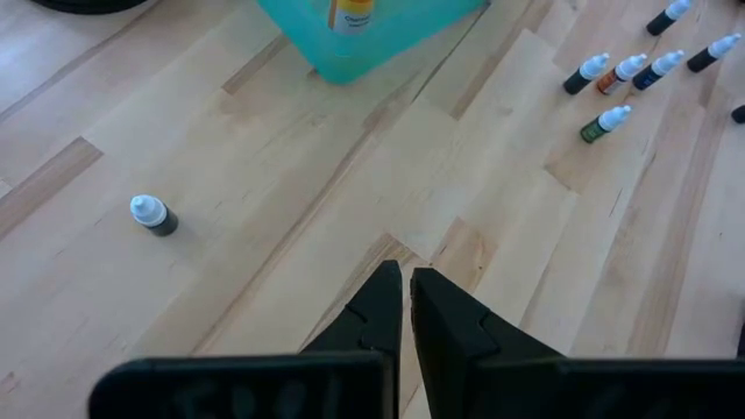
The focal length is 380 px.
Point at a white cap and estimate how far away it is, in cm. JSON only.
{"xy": [148, 210], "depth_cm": 22.7}
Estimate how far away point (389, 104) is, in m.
0.334
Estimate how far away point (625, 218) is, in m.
0.350
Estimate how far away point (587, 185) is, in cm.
35.2
